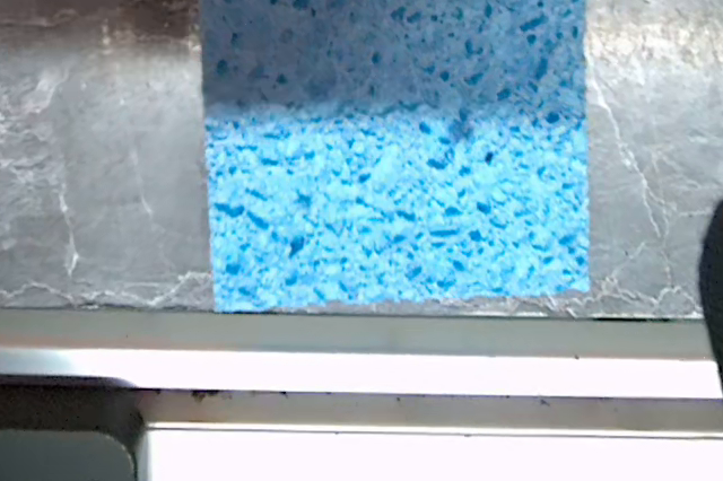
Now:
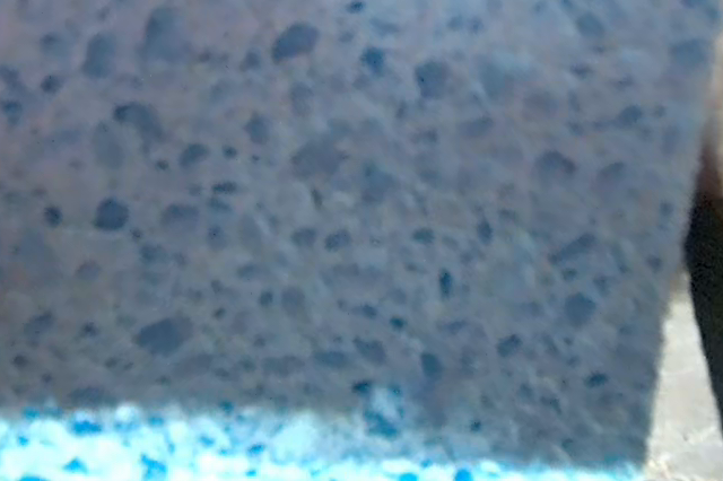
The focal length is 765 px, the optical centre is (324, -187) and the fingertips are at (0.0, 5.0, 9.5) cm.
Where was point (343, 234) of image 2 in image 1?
[417, 13]
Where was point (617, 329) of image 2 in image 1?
[559, 80]
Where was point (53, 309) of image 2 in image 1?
[264, 64]
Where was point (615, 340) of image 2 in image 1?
[558, 89]
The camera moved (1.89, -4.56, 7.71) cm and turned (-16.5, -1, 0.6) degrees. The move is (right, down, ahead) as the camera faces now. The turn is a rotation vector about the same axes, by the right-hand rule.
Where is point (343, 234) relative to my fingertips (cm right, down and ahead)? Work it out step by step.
Match in image 1: (417, 13)
Lens distortion: small
Corrected for the turn = (417, 13) rotated by (16.5, 1, -0.6) degrees = (428, -213)
Disparity in y = -213 − 234 = -447 px
Pixels from centre = -213 − (-187) = -26 px
Depth = (focal length × move down − pixels from centre × move ahead) / disparity = (765 × (-4.56) − (-26) × 7.71) / (-447) = (-3488.4 − (-200.46)) / (-447) = -3287.94 / (-447) = 7.4 cm
Right of the camera ≈ 0.2 cm
Down from the camera ≈ 3.8 cm
From the fingertips = (right, down, depth) − fingertips = (0.2, 3.8, 7.4) − (0.0, 5.0, 9.5) = (0.2, -1.2, -2.1) cm
Would closing now pinch that exact spot? no
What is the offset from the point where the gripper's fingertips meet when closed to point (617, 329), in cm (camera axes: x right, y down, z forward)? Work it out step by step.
Match in image 1: (559, 80)
Lens distortion: small
Corrected for the turn = (559, 80) rotated by (16.5, 1, -0.6) degrees = (562, -152)
Disparity in y = -152 − 329 = -481 px
Pixels from centre = -152 − (-187) = 35 px
Depth = (focal length × move down − pixels from centre × move ahead) / disparity = (765 × (-4.56) − 35 × 7.71) / (-481) = (-3488.4 − 269.85) / (-481) = -3758.25 / (-481) = 7.8 cm
Right of the camera ≈ 3.0 cm
Down from the camera ≈ 4.9 cm
From the fingertips = (right, down, depth) − fingertips = (3.0, 4.9, 7.8) − (0.0, 5.0, 9.5) = (3.0, -0.1, -1.7) cm
Would closing now pinch that exact spot? maybe
